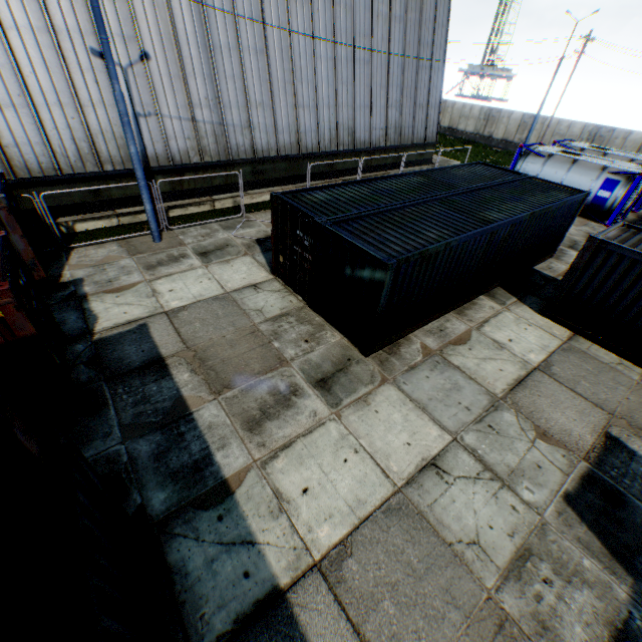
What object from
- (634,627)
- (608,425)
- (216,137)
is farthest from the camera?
(216,137)

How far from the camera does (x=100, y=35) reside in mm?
9266

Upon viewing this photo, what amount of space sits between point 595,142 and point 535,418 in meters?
36.3

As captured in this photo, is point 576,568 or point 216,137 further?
point 216,137

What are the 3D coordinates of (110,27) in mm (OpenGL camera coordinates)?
(-8040, 11226, -12281)

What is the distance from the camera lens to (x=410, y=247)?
8.20m

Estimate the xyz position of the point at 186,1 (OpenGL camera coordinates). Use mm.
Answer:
(-5602, 13266, -13328)

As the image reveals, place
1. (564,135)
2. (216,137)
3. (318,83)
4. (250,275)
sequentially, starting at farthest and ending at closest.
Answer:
(564,135) → (318,83) → (216,137) → (250,275)

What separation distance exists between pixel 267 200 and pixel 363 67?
10111mm

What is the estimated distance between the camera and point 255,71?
623 inches

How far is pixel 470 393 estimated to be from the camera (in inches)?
330

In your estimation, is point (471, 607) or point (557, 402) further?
point (557, 402)

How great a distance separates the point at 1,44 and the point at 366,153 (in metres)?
17.7

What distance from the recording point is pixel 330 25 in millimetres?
17203

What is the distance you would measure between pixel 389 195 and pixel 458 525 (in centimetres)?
990

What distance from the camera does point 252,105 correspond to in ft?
53.4

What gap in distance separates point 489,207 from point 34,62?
55.4 ft

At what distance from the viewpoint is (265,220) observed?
1599cm

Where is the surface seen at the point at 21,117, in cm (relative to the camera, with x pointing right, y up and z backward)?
(-1093, 742, -1172)

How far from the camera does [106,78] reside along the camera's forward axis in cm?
1271

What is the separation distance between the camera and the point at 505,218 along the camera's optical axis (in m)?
10.5

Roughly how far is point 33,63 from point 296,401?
15.2 m

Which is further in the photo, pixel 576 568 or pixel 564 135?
pixel 564 135
